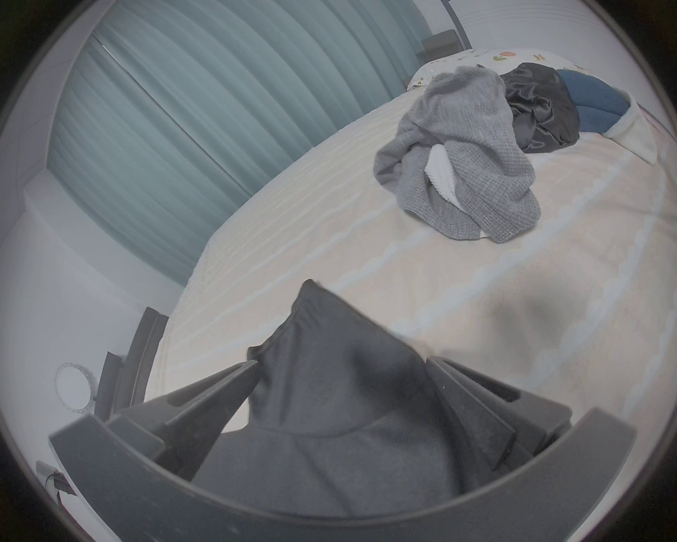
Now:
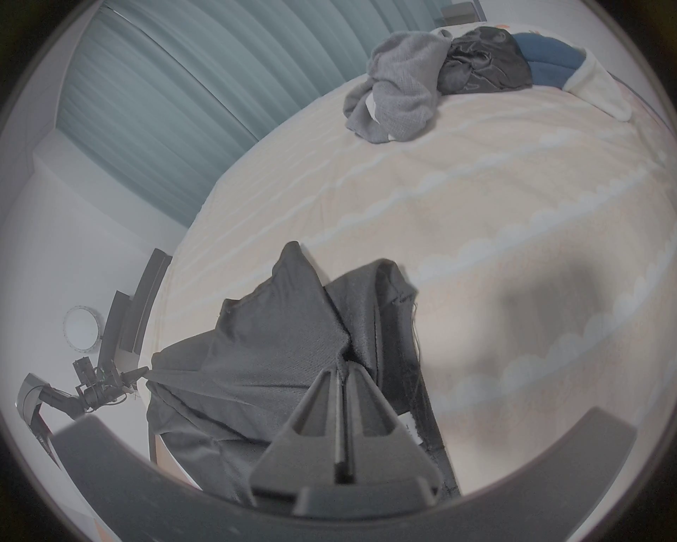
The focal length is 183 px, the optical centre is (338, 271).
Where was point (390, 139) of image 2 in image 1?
[482, 236]
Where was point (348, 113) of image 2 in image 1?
[383, 177]
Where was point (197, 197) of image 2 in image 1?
[191, 254]
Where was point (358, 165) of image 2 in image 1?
[448, 287]
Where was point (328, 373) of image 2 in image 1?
moved
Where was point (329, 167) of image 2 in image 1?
[388, 276]
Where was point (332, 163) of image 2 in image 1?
[391, 269]
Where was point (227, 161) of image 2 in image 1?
[220, 218]
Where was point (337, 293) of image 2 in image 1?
moved
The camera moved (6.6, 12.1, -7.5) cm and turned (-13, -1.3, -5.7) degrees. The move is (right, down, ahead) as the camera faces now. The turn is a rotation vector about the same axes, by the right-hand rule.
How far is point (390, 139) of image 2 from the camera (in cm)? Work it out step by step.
Match in image 1: (482, 236)
Lens distortion: too large to triangulate
Estimated depth ~ 19.5 cm
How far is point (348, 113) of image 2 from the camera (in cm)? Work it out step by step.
Match in image 1: (383, 177)
Lens distortion: too large to triangulate
Estimated depth ~ 28.1 cm
